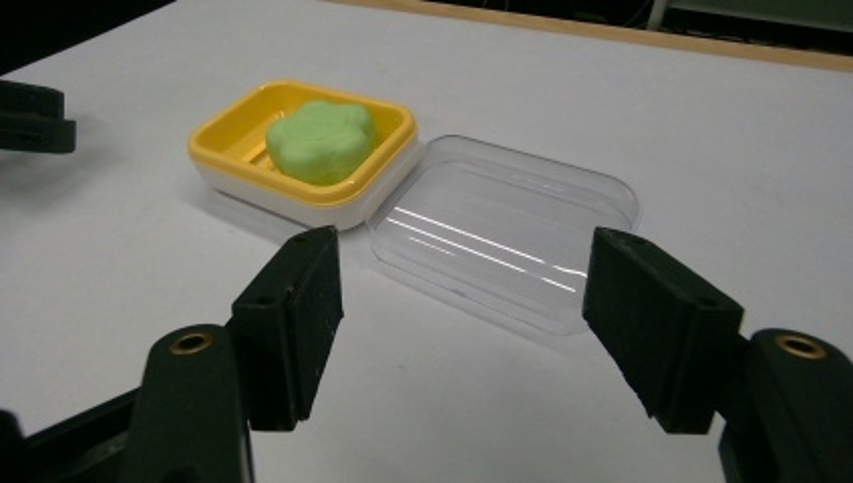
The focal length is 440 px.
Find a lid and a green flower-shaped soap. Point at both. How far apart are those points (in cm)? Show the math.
Lid: at (483, 226), depth ~ 24.8 cm
Green flower-shaped soap: at (320, 137), depth ~ 24.3 cm
Gap across the image ~ 10.3 cm
Depth gap = 24.8 - 24.3 = 0.5 cm
Straight-line distance = sqrt(gap across the image**2 + depth gap**2) = sqrt(10.3**2 + 0.5**2) = 10.3 cm
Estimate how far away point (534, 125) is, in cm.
31.1
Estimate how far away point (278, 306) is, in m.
0.068
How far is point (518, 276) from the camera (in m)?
0.223
